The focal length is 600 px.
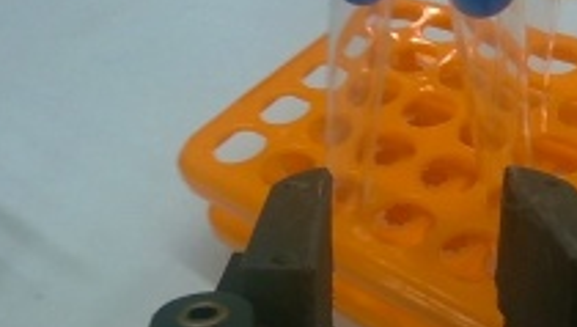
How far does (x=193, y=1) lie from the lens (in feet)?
1.35

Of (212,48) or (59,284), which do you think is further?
(212,48)

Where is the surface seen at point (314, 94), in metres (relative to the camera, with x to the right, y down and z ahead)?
(0.010, -0.024, 0.218)

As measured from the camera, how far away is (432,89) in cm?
20.4

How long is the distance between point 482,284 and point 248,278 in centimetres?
8.5

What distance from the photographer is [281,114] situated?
0.779 ft

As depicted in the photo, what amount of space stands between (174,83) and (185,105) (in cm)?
2.5

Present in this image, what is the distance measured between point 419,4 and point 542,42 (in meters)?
0.07

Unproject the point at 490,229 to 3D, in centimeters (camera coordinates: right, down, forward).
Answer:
(5.4, 1.7, 15.3)

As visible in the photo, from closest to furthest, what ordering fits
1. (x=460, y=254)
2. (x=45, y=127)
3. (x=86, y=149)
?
1. (x=460, y=254)
2. (x=86, y=149)
3. (x=45, y=127)

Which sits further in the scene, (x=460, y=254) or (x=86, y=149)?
(x=86, y=149)

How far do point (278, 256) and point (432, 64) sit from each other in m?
0.15

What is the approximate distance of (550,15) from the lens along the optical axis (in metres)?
0.17

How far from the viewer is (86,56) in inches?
14.99

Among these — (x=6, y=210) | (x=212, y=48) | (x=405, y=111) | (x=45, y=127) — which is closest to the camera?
(x=405, y=111)

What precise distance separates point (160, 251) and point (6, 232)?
0.250 feet

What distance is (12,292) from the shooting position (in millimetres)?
247

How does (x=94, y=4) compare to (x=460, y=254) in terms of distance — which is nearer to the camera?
(x=460, y=254)

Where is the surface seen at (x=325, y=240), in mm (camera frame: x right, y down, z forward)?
(6, 11, 87)

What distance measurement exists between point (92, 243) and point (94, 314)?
1.54 inches

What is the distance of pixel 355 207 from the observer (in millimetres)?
172

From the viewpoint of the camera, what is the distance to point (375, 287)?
0.16 meters

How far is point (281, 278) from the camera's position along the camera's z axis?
0.250 feet
